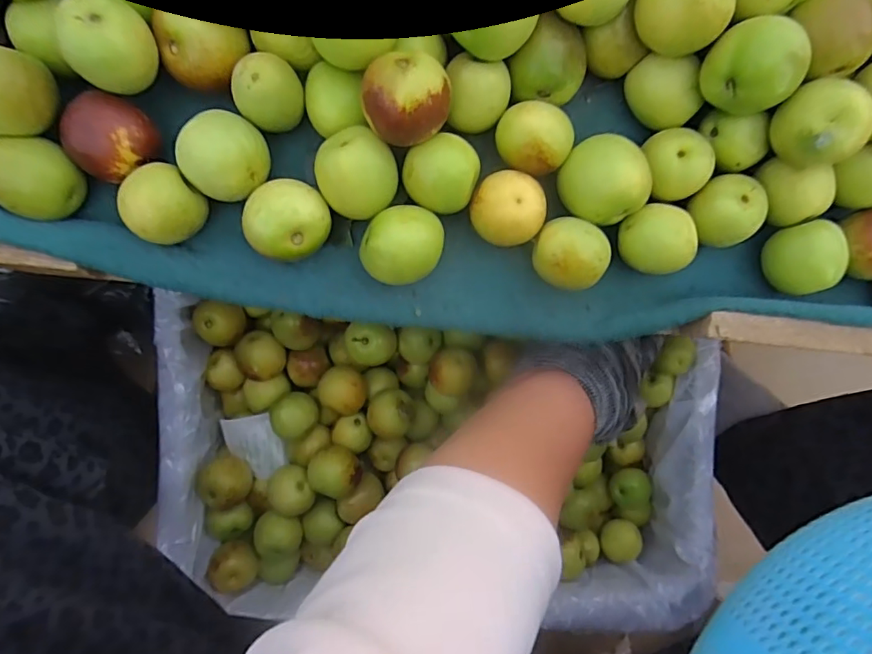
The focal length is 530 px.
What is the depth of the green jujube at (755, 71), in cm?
23.1
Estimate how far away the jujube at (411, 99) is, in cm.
22.5
